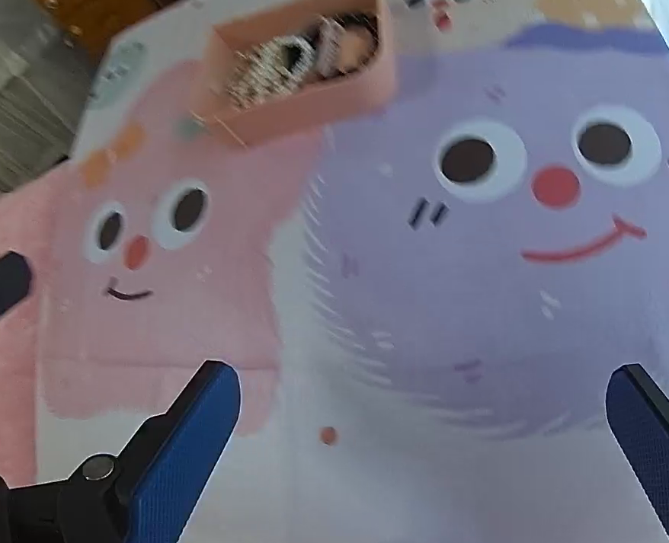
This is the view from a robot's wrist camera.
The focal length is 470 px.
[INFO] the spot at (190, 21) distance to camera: 53 cm
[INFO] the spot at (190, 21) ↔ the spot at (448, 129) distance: 41 cm
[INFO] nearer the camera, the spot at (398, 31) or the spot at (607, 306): The spot at (607, 306)
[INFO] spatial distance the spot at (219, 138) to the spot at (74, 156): 26 cm
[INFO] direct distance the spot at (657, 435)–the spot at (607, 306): 21 cm
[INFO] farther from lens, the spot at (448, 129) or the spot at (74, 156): The spot at (74, 156)
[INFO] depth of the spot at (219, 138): 43 cm
